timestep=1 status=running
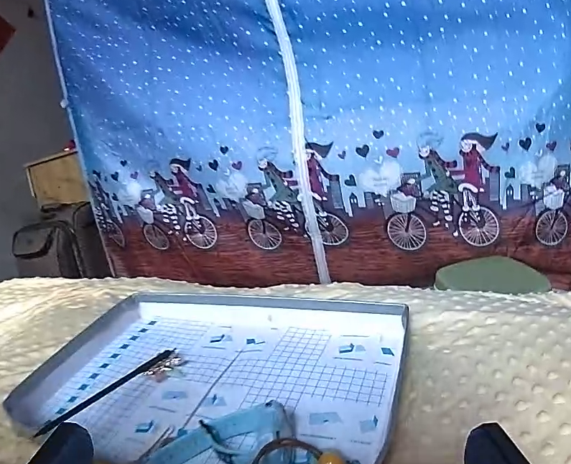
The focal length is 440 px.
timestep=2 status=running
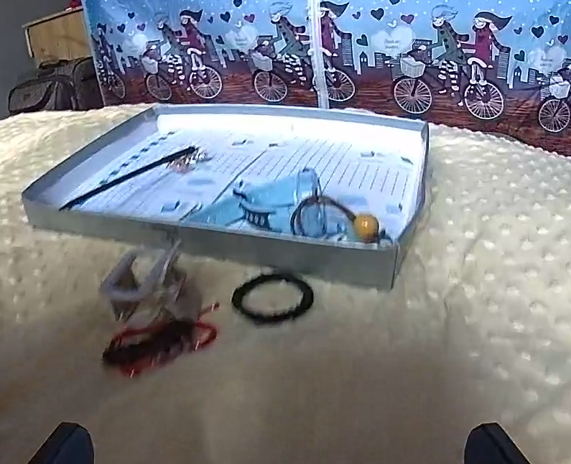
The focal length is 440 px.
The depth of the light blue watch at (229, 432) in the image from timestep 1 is 31.4 centimetres.
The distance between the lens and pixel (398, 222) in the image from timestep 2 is 34.9 centimetres.
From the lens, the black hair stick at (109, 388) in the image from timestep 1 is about 38.9 centimetres away.
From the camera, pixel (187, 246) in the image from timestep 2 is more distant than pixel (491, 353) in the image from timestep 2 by 9.9 centimetres.
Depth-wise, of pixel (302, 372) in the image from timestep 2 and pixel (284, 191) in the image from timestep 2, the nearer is pixel (302, 372) in the image from timestep 2.
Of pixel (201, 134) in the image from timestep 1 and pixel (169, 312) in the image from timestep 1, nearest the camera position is pixel (169, 312) in the image from timestep 1.
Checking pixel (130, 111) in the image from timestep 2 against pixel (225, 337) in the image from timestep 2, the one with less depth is pixel (225, 337) in the image from timestep 2.
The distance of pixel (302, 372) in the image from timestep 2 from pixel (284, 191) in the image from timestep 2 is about 17.2 centimetres.
